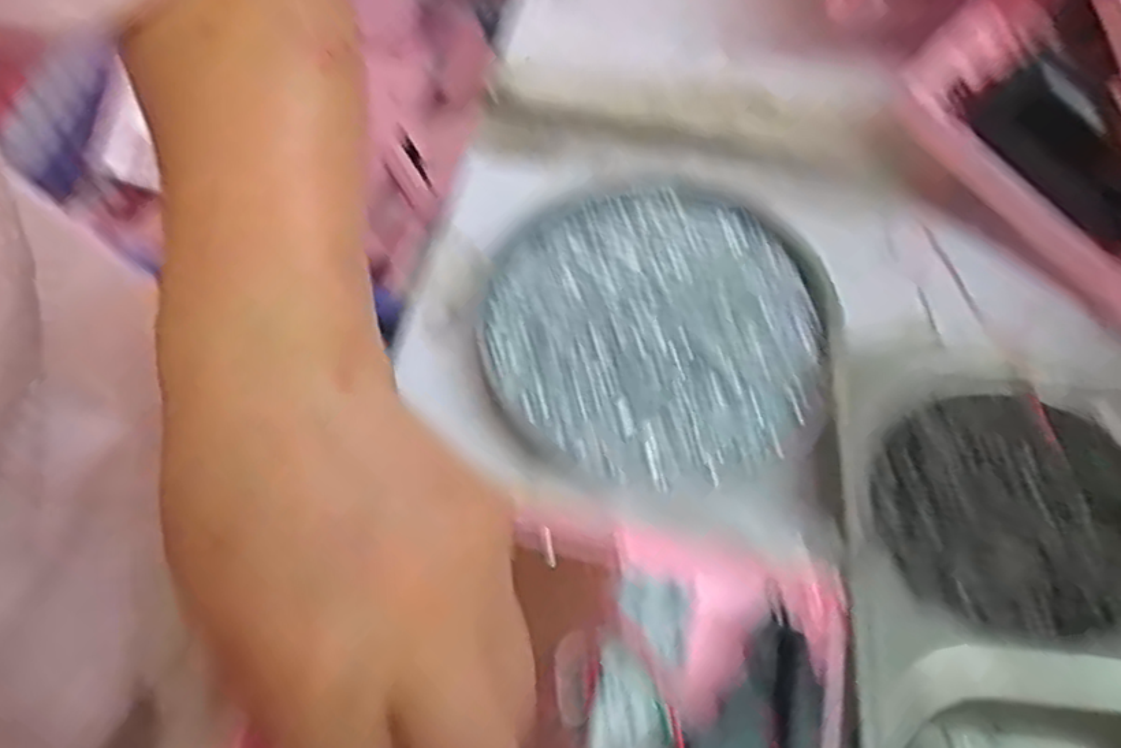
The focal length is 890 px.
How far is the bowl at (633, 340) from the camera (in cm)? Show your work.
Edges: (476, 338), (831, 338)
Actual span ≈ 13.8 cm
Span in the image = 831 - 476 = 355 px
Distance = focal length · actual span / span in the image = 890 · 13.8 / 355 = 34.6 cm
